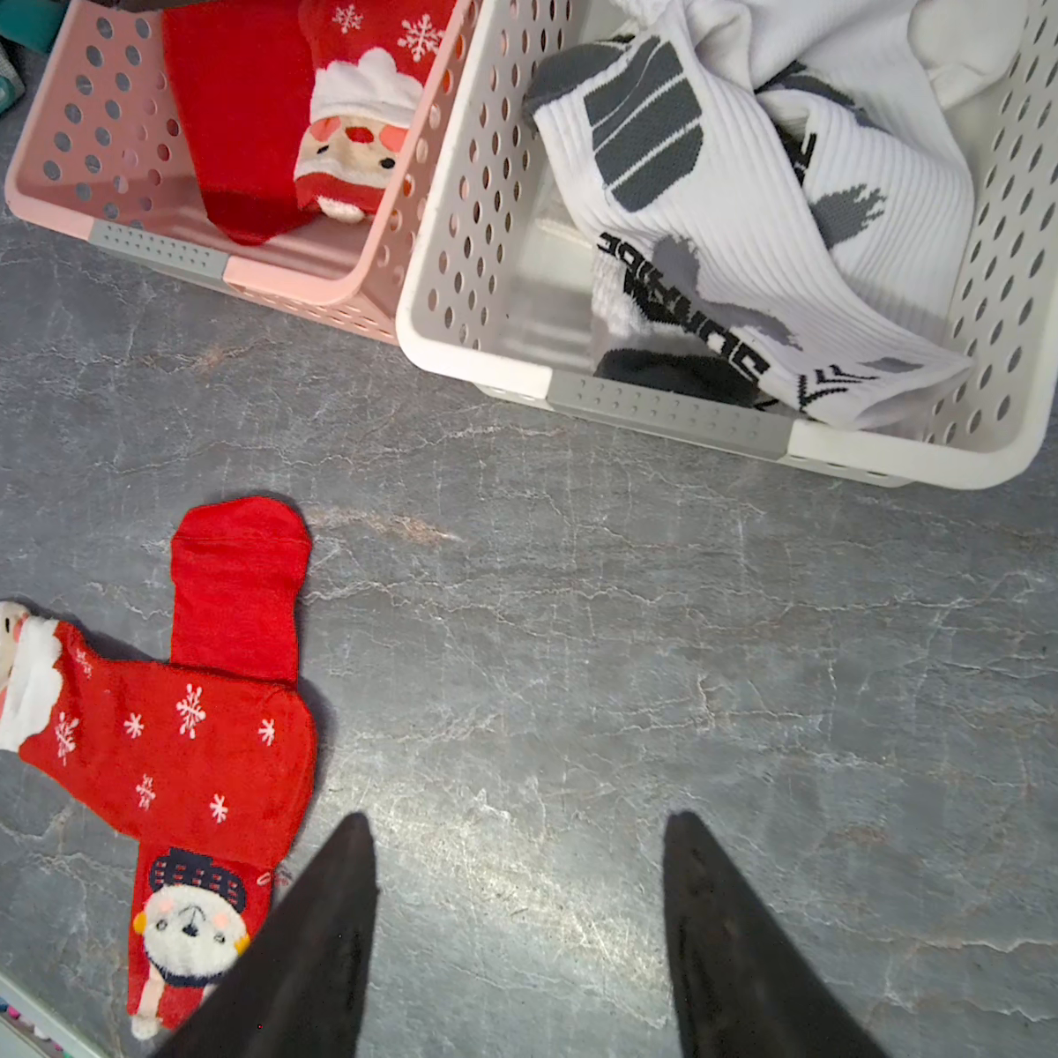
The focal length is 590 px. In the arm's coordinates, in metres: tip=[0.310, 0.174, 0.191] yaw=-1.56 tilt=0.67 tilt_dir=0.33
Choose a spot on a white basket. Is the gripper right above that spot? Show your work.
White basket: at (495, 306)
Going straight down, the gripper lands at: (611, 704)
Offset right in the picture ≈ -0.050 m
Offset up in the picture ≈ 0.175 m
Picture right, in the arm's axes = (cos(yaw), sin(yaw)) = (cos(-1.56), sin(-1.56)) = (0.011, -1.000)
Picture up, in the arm's axes = (-sin(yaw), cos(yaw)) = (1.000, 0.011)
Move = offset right × picture right + offset up × picture up = -0.050 × (0.011, -1.000) + 0.175 × (1.000, 0.011) = (0.174, 0.052) m
Target = tip + move = (0.310, 0.174) + (0.174, 0.052) = (0.484, 0.226) m
Distance to move = √(0.174² + 0.052²) = 0.182 m
Lined up (within 0.02 m)? 0.182 ≥ 0.02, so no
